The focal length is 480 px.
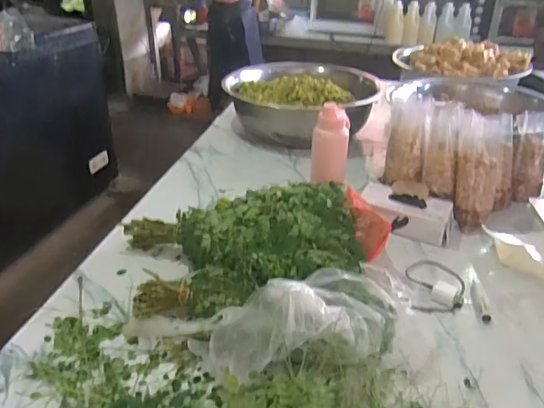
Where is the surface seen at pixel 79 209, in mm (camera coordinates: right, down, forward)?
(-1024, 31, 2577)

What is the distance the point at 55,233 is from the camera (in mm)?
2444

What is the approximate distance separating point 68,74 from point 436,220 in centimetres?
190.6

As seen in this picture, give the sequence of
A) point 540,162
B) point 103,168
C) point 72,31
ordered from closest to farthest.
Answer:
point 540,162, point 72,31, point 103,168

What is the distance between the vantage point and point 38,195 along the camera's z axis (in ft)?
7.496

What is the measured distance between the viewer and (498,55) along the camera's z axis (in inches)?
75.25

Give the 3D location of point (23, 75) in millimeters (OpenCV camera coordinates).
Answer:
(-1039, -536, 2028)

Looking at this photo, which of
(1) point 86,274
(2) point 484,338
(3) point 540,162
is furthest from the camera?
(3) point 540,162

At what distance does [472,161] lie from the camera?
1127 millimetres

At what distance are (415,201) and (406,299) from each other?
394 millimetres

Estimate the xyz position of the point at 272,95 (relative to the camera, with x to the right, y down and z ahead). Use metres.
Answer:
(0.000, -0.377, 1.673)

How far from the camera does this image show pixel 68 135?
2.378 meters

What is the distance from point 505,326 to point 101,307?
0.759m

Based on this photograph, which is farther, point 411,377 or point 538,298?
point 538,298

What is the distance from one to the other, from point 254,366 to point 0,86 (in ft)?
5.710

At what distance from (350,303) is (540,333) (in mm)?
370

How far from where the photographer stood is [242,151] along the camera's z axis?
1.585 m

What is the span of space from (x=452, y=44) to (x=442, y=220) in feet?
3.794

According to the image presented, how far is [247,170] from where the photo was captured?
1.450 m

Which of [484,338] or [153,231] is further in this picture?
[153,231]

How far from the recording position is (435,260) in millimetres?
1064

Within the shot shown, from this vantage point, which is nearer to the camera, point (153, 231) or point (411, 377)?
point (411, 377)

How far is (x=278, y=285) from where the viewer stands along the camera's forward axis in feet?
2.570
